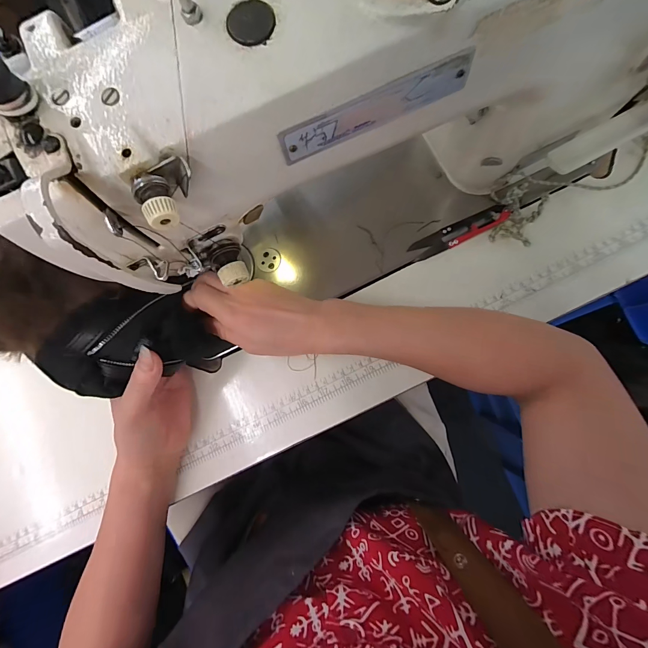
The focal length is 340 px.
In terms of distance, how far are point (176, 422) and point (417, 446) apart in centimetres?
31.7

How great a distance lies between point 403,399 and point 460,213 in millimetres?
259

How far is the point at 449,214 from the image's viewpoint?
406mm

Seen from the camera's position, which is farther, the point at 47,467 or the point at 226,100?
the point at 47,467

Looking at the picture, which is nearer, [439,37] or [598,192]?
[439,37]

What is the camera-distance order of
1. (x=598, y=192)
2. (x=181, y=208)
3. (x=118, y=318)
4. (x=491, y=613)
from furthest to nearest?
(x=598, y=192) > (x=118, y=318) > (x=491, y=613) > (x=181, y=208)

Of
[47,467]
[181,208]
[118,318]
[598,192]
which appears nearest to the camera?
[181,208]

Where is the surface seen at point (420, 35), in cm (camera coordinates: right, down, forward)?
(4.3, -13.0, 15.1)

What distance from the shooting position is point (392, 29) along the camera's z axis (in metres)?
0.147

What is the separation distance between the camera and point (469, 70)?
0.572 ft

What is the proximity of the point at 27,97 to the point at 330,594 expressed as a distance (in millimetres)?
341

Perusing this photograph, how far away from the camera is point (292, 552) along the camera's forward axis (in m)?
0.291

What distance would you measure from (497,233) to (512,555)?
28.6cm

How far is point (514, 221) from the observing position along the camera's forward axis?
13.84 inches

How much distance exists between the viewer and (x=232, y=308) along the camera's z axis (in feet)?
0.949

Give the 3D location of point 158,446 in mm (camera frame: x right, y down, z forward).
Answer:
(-151, 112, 305)

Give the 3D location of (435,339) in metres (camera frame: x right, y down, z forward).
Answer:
(0.100, 0.014, 0.300)

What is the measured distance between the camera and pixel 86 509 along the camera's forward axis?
35.6 cm

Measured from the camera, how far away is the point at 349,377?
1.141 feet

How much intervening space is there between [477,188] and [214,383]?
354mm

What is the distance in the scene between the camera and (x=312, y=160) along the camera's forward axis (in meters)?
0.189

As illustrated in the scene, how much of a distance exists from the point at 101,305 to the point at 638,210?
1.716 ft
